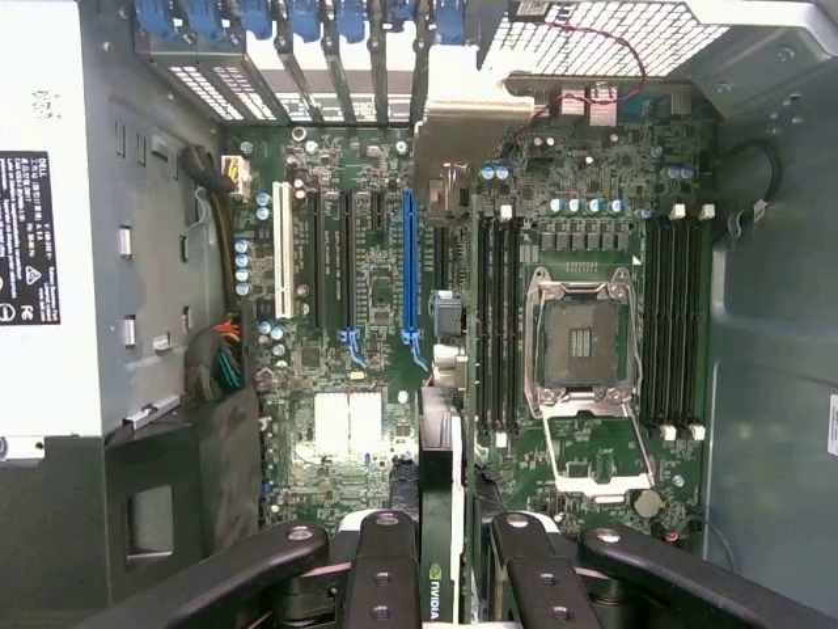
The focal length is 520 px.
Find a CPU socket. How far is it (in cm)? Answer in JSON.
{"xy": [580, 337], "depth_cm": 35.1}
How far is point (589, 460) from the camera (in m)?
0.36
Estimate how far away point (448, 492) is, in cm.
12.7
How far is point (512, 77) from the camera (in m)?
0.31
